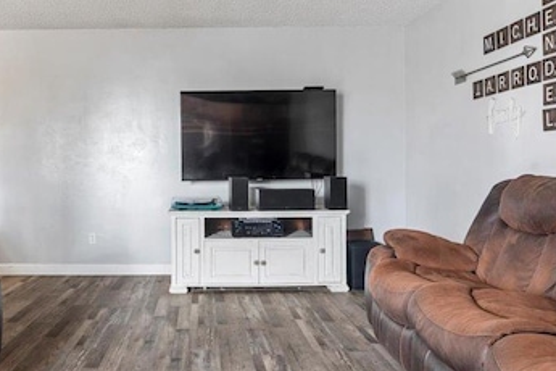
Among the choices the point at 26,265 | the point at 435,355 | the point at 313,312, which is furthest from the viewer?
the point at 26,265

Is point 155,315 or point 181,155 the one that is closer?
point 155,315

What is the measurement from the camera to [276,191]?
4047 mm

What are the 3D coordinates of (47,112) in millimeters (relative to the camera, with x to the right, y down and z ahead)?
(-2237, -711, 4169)

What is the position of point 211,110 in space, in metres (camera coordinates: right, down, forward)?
(-0.62, -0.69, 4.20)

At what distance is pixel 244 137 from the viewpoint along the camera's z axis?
13.9ft

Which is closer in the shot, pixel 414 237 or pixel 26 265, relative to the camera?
pixel 414 237

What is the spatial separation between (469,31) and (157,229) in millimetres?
3037

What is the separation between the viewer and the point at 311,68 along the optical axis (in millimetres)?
4534

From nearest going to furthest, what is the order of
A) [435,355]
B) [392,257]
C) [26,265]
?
[435,355] → [392,257] → [26,265]

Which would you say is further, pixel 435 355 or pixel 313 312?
pixel 313 312

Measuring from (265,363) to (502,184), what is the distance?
5.57 feet

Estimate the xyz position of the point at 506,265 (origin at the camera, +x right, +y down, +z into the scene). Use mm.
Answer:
(1097, 386, 2562)

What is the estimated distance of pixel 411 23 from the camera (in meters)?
4.52

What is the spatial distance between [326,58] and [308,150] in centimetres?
93

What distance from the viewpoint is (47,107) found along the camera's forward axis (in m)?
4.17

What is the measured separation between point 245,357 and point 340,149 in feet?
8.21

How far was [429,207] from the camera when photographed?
14.0ft

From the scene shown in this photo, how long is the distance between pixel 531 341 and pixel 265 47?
3478 mm

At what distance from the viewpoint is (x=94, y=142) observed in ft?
13.9

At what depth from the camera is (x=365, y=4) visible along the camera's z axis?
3.95 meters

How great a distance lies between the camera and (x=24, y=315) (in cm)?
306

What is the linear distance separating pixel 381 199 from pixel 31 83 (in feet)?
11.7
